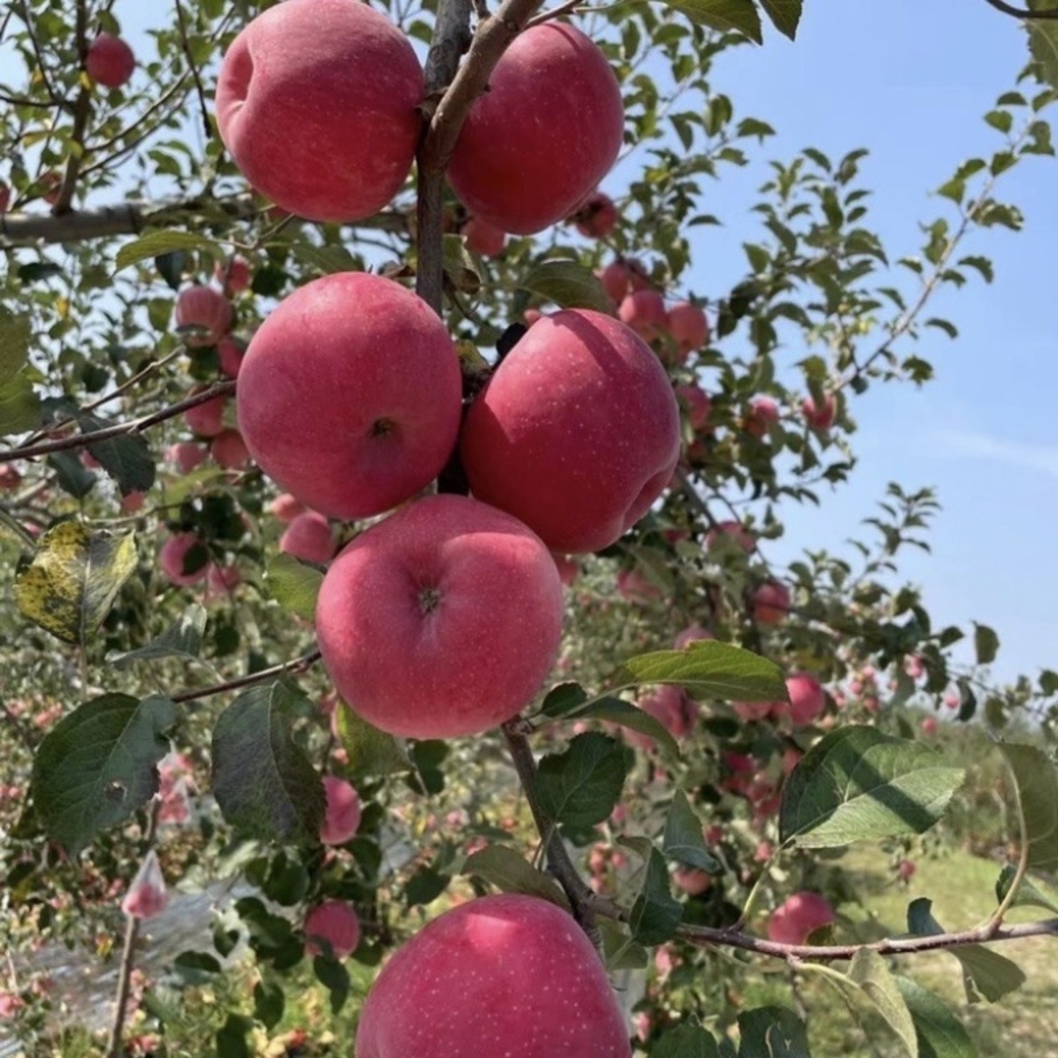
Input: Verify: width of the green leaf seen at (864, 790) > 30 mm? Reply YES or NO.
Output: YES
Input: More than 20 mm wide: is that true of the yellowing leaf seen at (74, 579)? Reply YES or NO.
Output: YES
